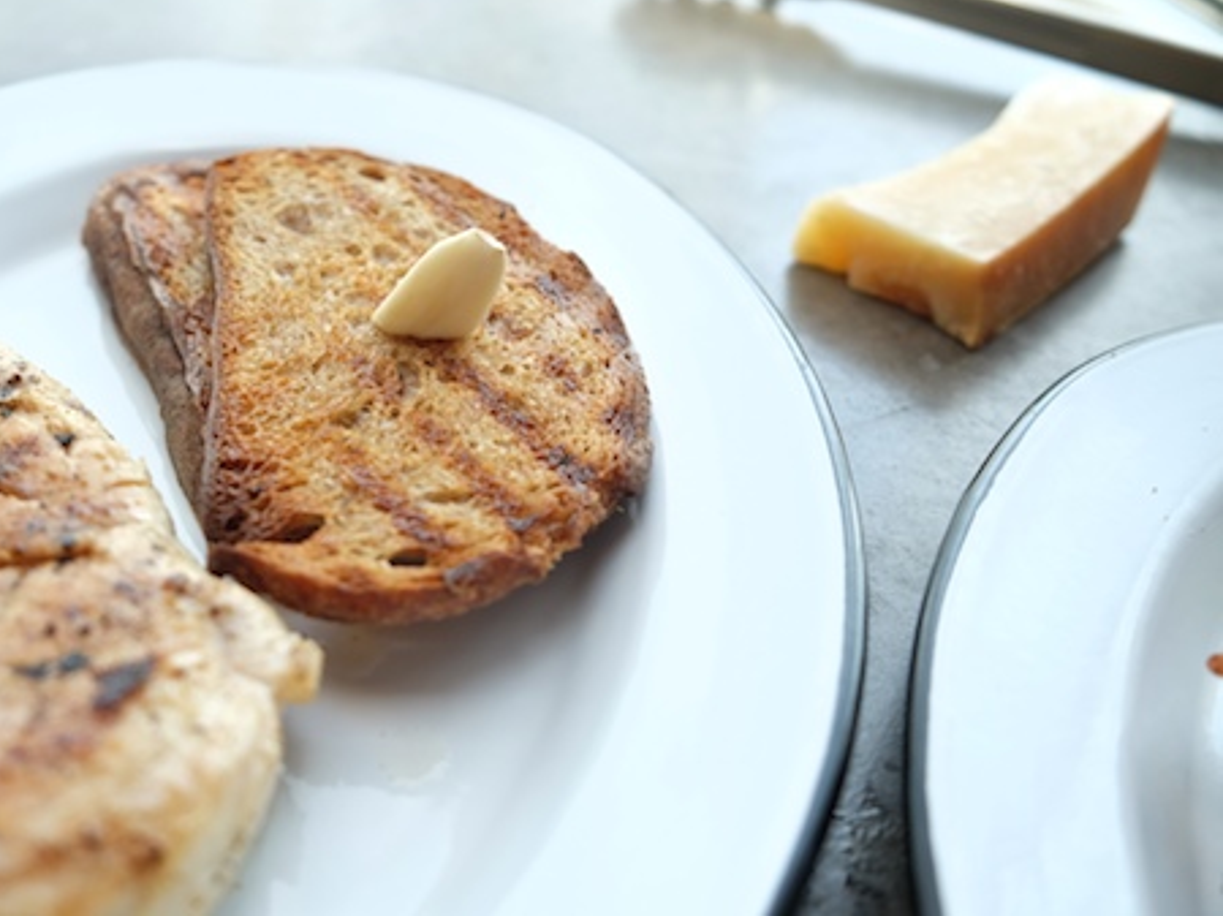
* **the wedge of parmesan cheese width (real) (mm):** 42
